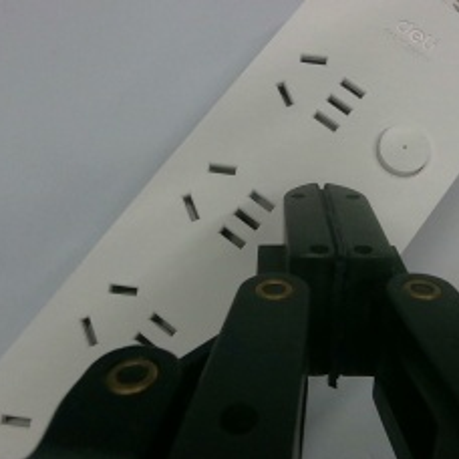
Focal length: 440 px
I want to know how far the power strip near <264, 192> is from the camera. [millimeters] 119
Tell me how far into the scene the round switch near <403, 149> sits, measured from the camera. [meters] 0.120
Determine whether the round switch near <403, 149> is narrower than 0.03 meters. Yes.
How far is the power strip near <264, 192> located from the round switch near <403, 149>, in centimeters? 4.0
